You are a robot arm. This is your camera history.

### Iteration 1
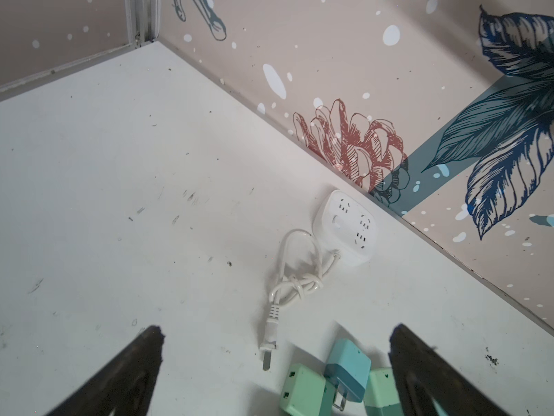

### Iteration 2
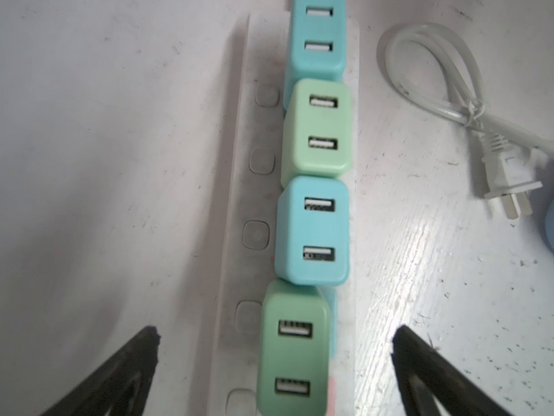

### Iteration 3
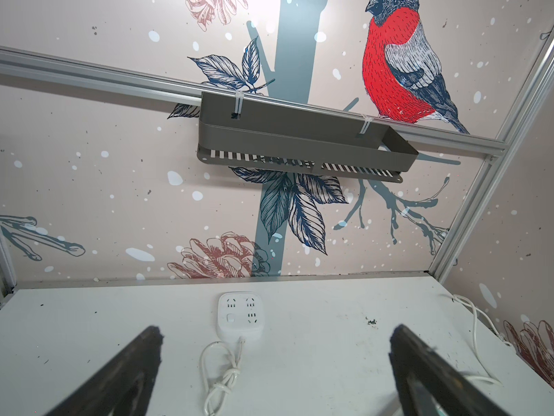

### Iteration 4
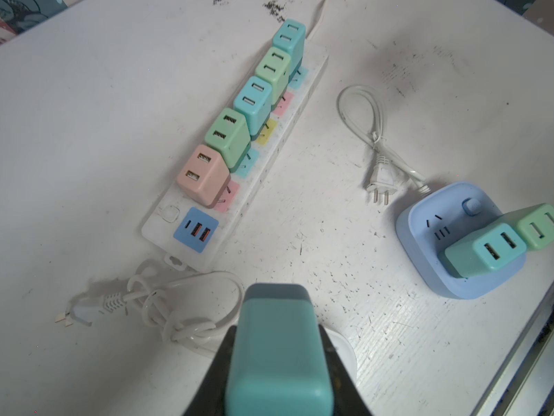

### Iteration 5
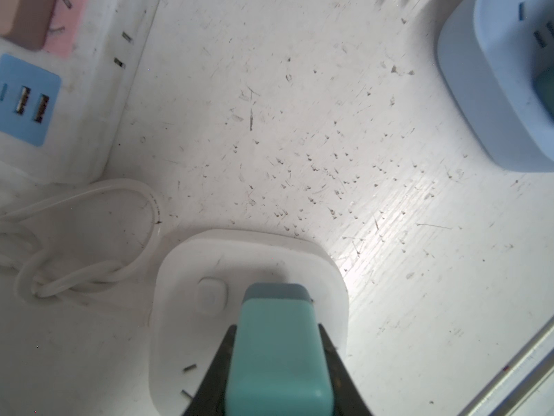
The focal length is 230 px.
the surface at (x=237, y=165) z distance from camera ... 5.5 inches
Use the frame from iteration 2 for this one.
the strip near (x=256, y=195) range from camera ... 5.5 inches
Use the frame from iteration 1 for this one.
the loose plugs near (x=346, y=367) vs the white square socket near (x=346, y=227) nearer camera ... the loose plugs
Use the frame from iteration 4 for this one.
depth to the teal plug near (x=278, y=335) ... 2.8 inches
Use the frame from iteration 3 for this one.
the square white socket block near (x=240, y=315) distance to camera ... 19.5 inches
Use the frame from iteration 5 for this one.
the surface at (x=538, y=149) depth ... 4.2 inches
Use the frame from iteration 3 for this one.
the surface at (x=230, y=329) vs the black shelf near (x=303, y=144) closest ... the black shelf near (x=303, y=144)
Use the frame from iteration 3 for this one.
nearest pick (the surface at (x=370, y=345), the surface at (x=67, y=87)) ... the surface at (x=67, y=87)
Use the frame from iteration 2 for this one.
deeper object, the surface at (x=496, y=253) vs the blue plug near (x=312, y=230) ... the surface at (x=496, y=253)
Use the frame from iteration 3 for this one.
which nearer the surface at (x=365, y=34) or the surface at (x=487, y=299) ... the surface at (x=365, y=34)
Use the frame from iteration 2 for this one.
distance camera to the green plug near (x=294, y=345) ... 3.4 inches
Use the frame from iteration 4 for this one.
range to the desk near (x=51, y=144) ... 11.4 inches
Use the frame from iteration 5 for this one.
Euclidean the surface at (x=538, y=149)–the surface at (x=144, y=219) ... 8.1 inches
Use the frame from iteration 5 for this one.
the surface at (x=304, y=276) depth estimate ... 4.6 inches
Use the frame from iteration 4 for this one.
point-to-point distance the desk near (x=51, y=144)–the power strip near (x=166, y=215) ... 7.8 inches
